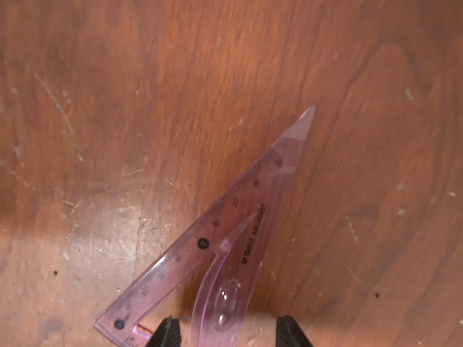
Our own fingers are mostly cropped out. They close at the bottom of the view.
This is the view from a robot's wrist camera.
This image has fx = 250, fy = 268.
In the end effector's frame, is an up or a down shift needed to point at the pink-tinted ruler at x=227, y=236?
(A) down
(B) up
(B)
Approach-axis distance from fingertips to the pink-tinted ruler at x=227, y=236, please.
1.4 cm
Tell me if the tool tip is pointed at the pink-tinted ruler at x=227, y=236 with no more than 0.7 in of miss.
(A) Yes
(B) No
(B)
